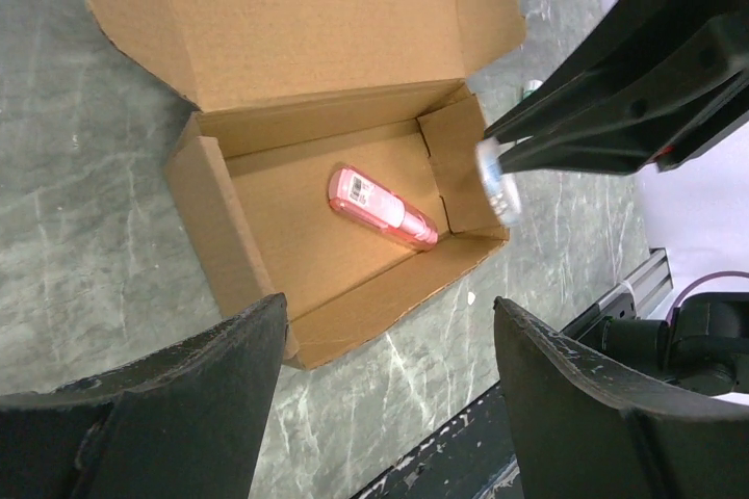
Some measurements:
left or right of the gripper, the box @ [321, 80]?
left
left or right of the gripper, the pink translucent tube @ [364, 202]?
left
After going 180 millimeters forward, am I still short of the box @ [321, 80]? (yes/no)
no
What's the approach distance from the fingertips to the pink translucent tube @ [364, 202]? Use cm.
approximately 10 centimeters
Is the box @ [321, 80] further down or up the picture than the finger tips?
up
